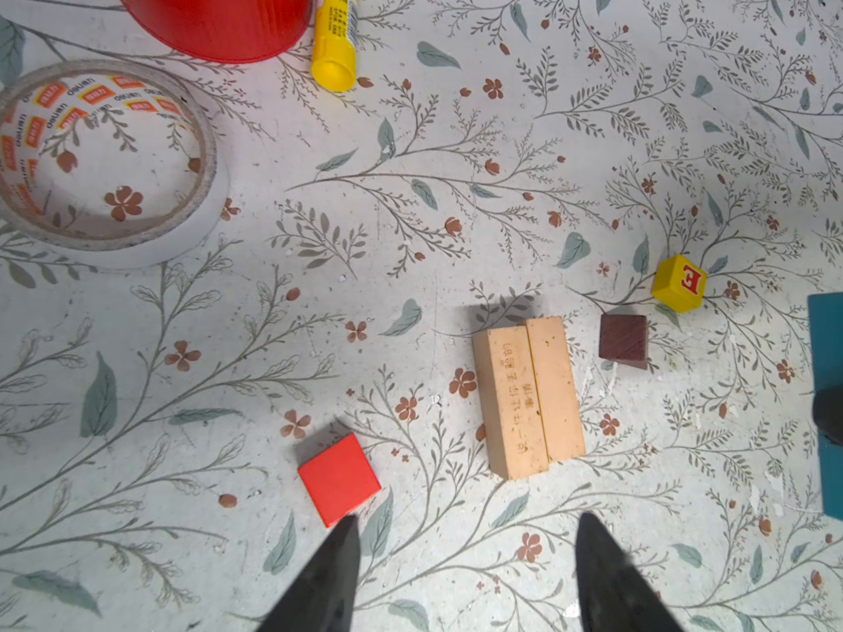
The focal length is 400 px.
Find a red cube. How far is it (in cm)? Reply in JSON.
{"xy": [341, 480], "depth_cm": 19.6}
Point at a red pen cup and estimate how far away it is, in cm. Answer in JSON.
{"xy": [225, 5], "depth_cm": 20.6}
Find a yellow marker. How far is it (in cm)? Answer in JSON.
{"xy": [336, 0], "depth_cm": 24.0}
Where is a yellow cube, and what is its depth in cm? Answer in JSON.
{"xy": [679, 281], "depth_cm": 28.8}
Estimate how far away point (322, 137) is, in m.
0.246
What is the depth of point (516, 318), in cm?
26.3
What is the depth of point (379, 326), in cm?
23.3
